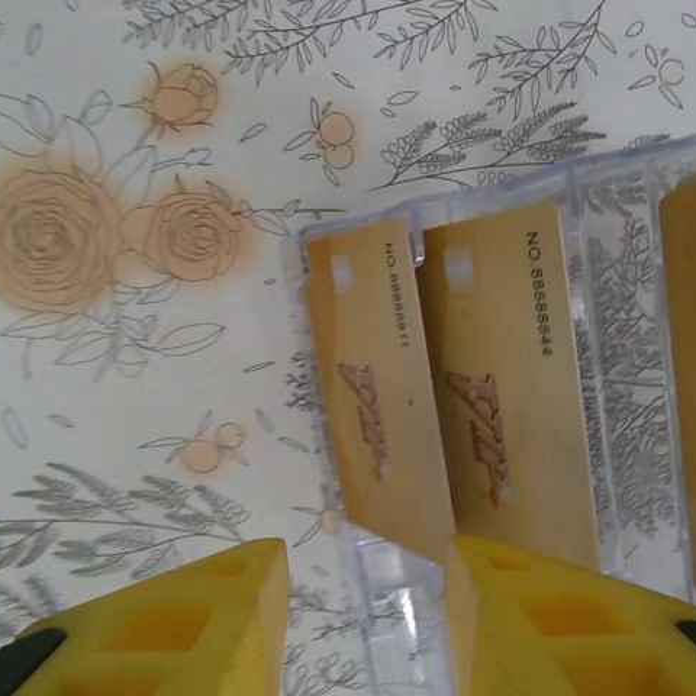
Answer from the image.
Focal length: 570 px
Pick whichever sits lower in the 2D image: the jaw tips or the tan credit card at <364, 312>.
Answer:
The jaw tips
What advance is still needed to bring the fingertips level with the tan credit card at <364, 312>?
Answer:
Around 6.4 cm
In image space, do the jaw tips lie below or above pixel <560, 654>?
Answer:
Above
